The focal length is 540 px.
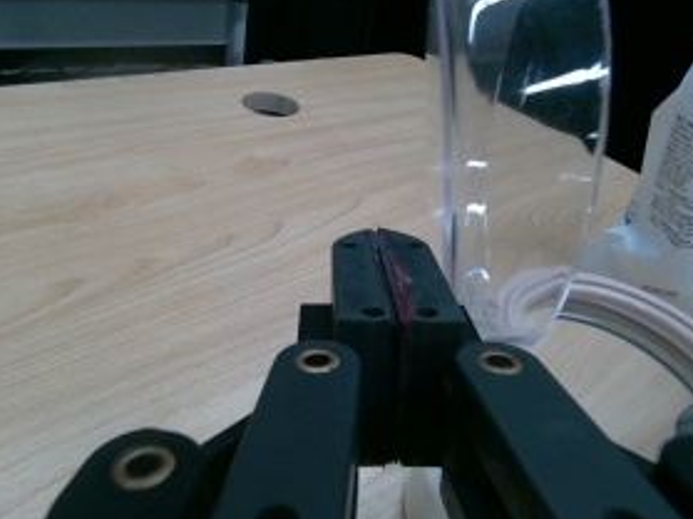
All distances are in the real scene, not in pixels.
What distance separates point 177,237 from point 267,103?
0.659 feet

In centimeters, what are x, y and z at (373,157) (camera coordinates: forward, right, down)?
(41.4, 2.0, -7.8)

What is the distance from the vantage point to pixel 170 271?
0.897ft

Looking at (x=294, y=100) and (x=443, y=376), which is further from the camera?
(x=294, y=100)

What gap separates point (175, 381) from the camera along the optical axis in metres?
0.22

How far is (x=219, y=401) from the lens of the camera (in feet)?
0.73

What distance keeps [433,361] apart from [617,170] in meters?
0.47

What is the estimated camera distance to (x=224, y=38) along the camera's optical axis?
1.65 metres

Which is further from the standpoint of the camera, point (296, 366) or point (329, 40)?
point (329, 40)

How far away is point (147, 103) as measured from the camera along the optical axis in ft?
1.36

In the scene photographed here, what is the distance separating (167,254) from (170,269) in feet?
0.04

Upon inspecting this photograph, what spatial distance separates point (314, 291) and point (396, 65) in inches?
15.44

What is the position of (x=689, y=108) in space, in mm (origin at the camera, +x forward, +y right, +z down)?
(262, 164, -73)

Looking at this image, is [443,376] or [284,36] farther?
[284,36]

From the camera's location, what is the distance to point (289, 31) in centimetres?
192.6

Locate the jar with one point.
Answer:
(520, 145)

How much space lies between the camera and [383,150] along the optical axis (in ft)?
1.40

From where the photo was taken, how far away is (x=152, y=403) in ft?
0.70
